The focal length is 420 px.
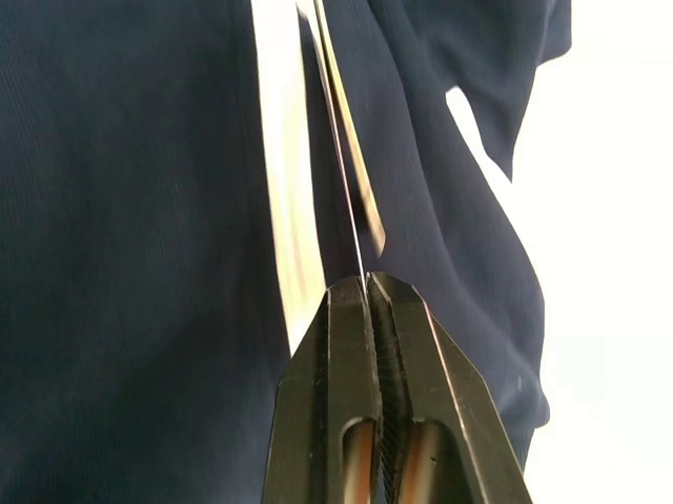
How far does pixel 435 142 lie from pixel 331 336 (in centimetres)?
7.1

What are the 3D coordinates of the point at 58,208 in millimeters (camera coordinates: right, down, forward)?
(-58, -9, 87)

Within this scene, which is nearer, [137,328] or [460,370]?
[460,370]

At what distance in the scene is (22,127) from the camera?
8.5 centimetres

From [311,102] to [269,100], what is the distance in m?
0.01

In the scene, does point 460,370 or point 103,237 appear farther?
point 103,237

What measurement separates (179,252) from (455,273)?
0.234ft

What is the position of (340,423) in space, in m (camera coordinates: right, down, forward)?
(0.001, 0.023, 0.054)

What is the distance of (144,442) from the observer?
0.09 m

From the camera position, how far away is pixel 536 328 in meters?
0.12

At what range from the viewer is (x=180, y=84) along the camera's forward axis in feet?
0.33

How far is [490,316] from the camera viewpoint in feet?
0.39

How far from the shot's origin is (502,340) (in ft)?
0.39

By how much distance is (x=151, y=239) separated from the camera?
3.64 inches

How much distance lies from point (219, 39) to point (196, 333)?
0.07 meters

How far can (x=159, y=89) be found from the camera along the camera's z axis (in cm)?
9.8

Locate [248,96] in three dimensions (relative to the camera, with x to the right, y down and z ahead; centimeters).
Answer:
(-2.1, -3.9, 10.3)

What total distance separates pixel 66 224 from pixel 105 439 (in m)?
0.05

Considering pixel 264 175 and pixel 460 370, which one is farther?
pixel 264 175

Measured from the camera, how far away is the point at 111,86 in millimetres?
94
